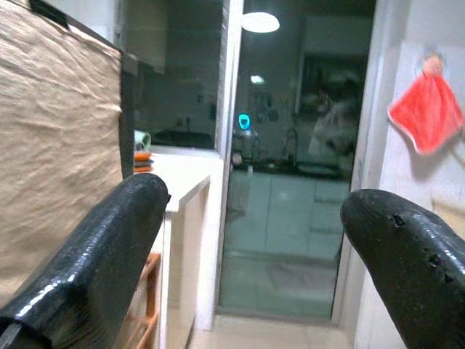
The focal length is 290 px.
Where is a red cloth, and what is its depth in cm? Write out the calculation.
Position in the image: (427, 109)
Edge pixels: (411, 84), (454, 134)
Apparent size = √((454 − 411)² + (134 − 84)²) = 66 px
Real size ≈ 21.5 cm
Distance from the camera = focal length × real size / apparent size = 290 × 21.5 / 66 = 94.5 cm
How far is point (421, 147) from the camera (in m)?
0.973
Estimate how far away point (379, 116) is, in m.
1.070
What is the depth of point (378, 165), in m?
1.072
